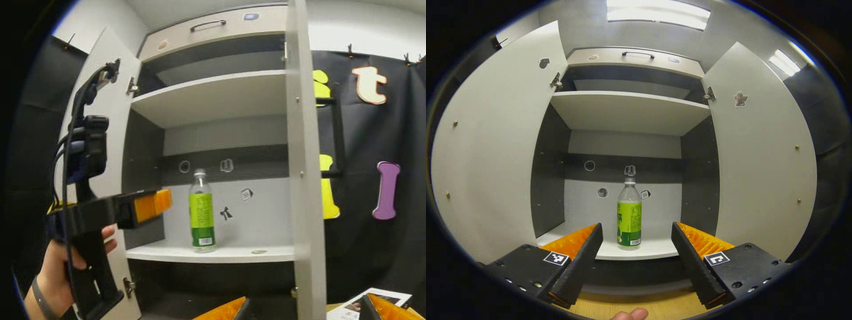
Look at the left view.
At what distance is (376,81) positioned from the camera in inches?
34.84

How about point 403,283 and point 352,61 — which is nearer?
point 403,283

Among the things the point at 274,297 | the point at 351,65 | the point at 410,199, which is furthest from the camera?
the point at 351,65

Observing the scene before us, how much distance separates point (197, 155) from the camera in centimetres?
81.7

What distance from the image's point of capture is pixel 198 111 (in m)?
0.732

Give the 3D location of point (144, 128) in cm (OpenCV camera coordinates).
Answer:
(-23.9, -13.1, 75.9)

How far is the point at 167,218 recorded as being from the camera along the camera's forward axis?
2.648ft

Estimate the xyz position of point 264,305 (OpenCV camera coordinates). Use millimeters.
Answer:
(109, 420, 497)

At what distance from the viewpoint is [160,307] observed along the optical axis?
0.571 metres

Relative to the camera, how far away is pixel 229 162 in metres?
0.778

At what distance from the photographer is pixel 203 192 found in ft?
1.962

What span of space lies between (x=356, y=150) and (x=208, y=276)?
31.41 inches

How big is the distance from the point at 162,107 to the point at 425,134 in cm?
109.0

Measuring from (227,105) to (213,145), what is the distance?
0.575ft

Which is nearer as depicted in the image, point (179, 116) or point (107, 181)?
point (107, 181)

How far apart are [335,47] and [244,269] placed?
4.155ft

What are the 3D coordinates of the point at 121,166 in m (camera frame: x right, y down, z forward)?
(-0.268, 0.002, 0.631)

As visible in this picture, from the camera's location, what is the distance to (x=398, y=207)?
2.392 ft

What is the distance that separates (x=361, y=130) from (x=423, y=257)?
71.2 cm

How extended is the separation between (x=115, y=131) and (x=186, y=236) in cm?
46.1

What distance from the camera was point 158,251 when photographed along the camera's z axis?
0.550 metres

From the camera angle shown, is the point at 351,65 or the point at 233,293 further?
the point at 351,65

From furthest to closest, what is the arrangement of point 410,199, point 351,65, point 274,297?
point 351,65
point 410,199
point 274,297
